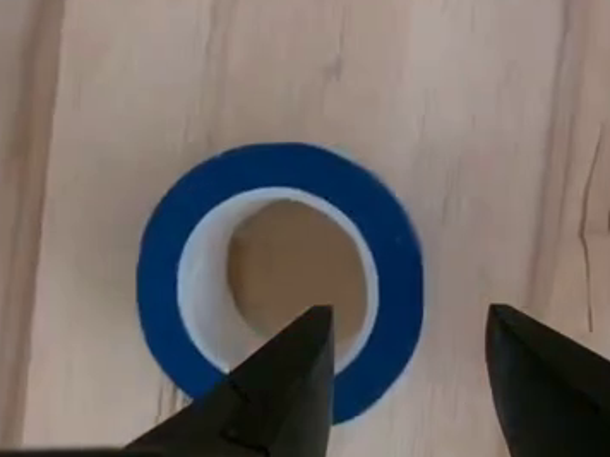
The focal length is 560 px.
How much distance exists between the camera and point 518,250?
0.129 m

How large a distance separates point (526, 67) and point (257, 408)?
0.103 meters

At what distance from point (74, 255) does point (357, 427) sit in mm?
87

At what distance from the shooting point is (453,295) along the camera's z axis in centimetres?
13.3

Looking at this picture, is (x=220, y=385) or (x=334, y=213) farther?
(x=334, y=213)

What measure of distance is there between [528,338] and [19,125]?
13.9cm

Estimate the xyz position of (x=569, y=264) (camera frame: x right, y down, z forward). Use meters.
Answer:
(0.064, 0.009, 0.127)

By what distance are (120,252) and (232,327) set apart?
1.55 inches

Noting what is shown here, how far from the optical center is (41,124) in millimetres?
155

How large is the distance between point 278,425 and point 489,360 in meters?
0.050

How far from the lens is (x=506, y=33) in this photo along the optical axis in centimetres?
12.8

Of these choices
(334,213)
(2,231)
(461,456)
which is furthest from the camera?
(2,231)

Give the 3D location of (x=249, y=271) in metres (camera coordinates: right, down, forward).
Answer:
(-0.014, 0.011, 0.143)

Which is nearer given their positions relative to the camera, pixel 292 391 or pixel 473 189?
pixel 292 391

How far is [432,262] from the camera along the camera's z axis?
134 mm

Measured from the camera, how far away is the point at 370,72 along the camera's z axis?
13.5cm

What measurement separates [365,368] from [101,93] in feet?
0.323

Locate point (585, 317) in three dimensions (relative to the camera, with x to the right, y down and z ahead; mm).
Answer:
(67, 21, 127)

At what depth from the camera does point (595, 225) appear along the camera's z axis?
0.125 m

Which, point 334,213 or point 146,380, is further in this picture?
point 146,380

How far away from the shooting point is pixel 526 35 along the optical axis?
12.7 centimetres

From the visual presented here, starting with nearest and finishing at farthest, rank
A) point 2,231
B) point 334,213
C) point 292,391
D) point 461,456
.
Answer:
point 292,391 → point 334,213 → point 461,456 → point 2,231

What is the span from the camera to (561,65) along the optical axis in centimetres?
12.5
